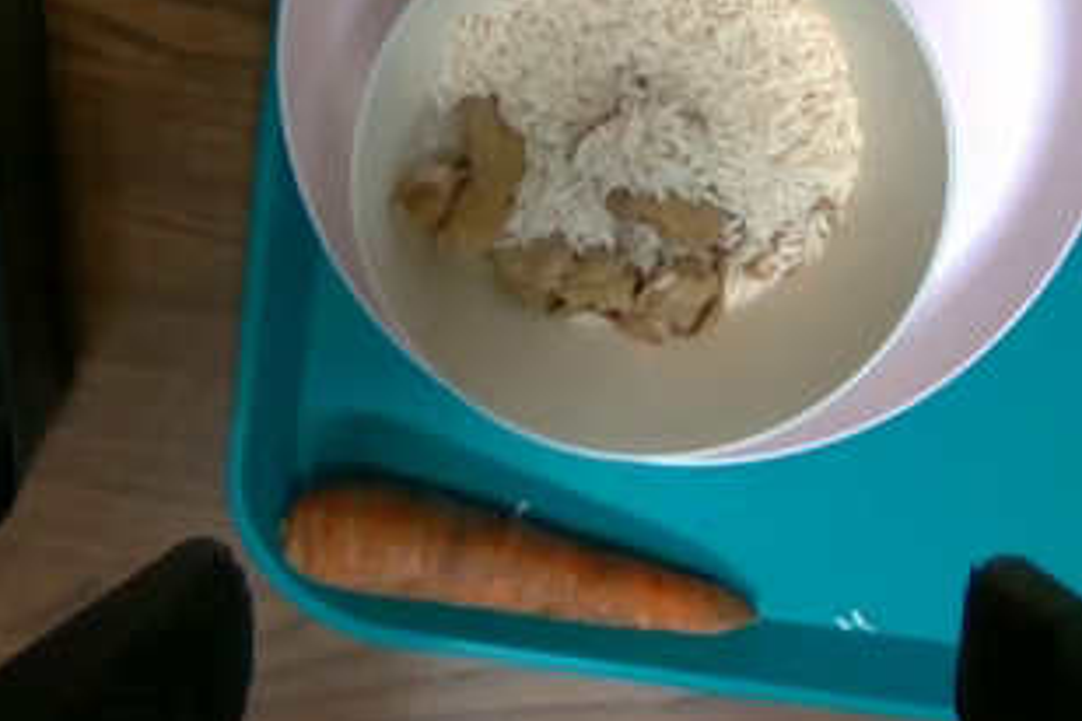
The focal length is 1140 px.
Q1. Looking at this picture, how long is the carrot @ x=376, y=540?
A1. I'd say 0.12 m.

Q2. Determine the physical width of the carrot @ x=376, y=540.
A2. I'd say 0.02 m.

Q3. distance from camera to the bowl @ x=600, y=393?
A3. Its depth is about 0.26 m.

